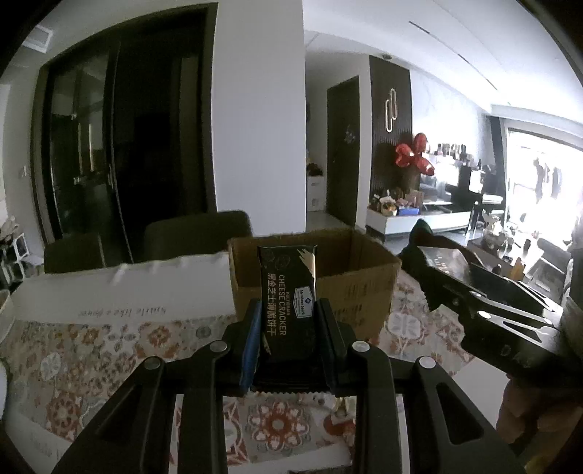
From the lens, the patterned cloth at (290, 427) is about 21 centimetres away.
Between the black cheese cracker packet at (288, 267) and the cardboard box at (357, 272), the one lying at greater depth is the cardboard box.
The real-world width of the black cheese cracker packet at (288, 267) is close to 3 centimetres.
